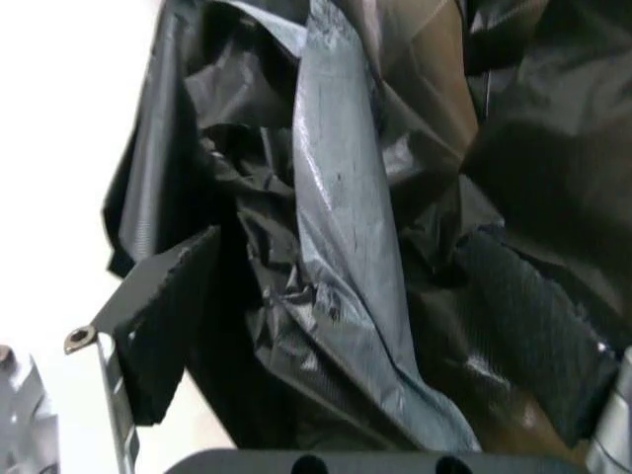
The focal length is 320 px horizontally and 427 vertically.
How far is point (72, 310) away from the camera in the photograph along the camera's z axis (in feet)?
0.626

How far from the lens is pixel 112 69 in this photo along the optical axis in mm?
215

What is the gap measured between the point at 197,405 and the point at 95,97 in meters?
0.171

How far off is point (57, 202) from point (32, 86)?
0.176ft

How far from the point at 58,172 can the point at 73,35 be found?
0.069 m

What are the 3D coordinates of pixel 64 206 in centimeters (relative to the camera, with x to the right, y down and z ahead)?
(-15.2, -1.5, 19.3)

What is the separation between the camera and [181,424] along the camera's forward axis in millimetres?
221

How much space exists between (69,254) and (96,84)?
0.085 metres

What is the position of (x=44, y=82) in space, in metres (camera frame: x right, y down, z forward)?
(-0.164, -0.072, 0.193)

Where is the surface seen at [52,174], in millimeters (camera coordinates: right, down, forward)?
(-158, -30, 191)

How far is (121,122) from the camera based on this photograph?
0.707ft

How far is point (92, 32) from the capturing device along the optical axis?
21.0 cm

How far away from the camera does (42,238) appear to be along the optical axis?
185 millimetres

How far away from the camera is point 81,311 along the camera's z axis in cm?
19.3

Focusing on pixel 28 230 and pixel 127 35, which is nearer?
pixel 28 230

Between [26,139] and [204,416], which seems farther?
[204,416]

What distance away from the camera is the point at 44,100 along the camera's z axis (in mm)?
192

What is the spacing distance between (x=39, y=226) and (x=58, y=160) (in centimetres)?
3.2

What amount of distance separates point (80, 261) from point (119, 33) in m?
0.120

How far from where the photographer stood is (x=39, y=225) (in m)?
0.185
